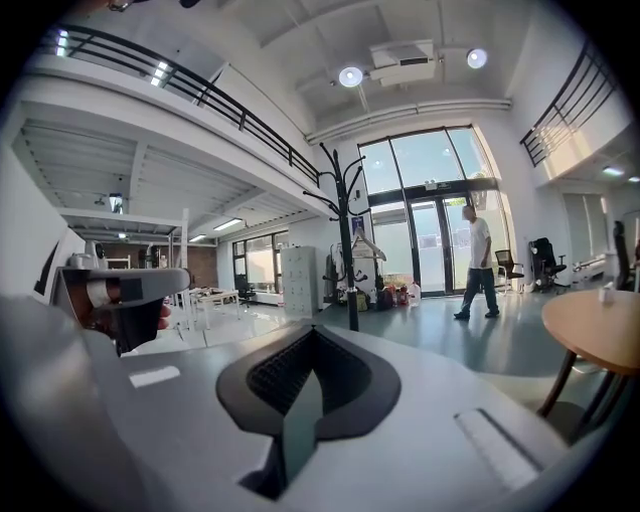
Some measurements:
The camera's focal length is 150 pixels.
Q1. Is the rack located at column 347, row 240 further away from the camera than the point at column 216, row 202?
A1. No.

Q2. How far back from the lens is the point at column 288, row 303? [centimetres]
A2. The point at column 288, row 303 sits about 383cm away.

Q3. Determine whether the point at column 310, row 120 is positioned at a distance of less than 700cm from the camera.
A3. Yes.

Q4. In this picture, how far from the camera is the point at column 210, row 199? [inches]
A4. 103in, roughly.

